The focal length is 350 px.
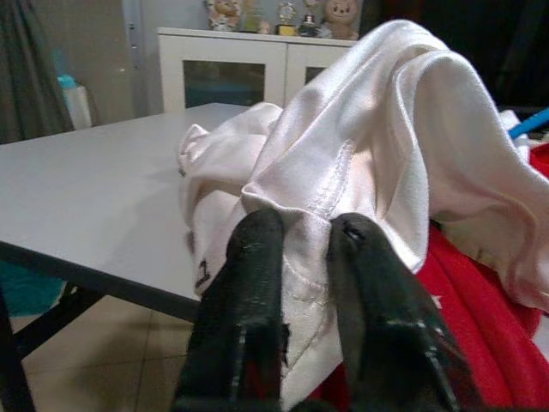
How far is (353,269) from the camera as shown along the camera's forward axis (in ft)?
0.24

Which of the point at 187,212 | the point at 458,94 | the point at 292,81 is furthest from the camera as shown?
the point at 292,81

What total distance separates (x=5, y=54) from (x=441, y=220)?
136.0cm

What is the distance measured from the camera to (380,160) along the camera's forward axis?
0.12m

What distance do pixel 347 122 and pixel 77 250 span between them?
19.7cm

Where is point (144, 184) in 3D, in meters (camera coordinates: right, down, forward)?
(-0.131, -0.022, 0.340)

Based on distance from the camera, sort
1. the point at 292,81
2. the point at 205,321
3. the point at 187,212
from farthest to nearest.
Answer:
the point at 292,81, the point at 187,212, the point at 205,321

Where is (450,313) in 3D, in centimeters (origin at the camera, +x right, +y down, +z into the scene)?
(6.6, 4.1, 13.3)

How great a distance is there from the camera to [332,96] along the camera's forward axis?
117mm

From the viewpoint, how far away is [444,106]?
11.3 cm

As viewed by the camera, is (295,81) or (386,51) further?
(295,81)

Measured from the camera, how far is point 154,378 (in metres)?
0.94

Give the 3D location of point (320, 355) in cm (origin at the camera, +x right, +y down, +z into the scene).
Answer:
(1.1, 3.9, 9.1)

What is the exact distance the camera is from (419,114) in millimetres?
119

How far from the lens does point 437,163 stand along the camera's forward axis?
0.13 meters

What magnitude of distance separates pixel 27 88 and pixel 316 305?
1.35 m

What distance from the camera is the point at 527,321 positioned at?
15.1 centimetres

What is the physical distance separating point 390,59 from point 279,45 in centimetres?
100.0

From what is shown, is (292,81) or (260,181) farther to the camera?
(292,81)

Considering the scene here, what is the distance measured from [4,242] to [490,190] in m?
0.28

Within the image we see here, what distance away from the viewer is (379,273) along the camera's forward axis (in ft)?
0.23
